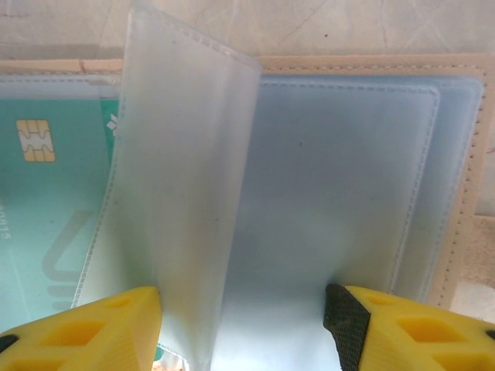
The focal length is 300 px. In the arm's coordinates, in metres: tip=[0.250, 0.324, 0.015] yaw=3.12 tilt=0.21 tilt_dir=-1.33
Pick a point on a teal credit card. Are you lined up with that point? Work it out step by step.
Teal credit card: pixel (56, 141)
Going straight down, the gripper lands at: (248, 301)
Gap right in the picture ≈ -0.051 m
Gap up in the picture ≈ 0.050 m
Picture right, in the arm's axes = (cos(yaw), sin(yaw)) = (cos(3.12), sin(3.12)) = (-1.000, 0.022)
Picture up, in the arm's axes = (-sin(yaw), cos(yaw)) = (-0.022, -1.000)
Move = gap right × picture right + gap up × picture up = -0.051 × (-1.000, 0.022) + 0.050 × (-0.022, -1.000) = (0.050, -0.051) m
New position = tip + move = (0.250, 0.324) + (0.050, -0.051) = (0.300, 0.273) m
Length of the move = √(0.050² + (-0.051)²) = 0.071 m
Lined up (within 0.02 m)? 0.071 ≥ 0.02, so no
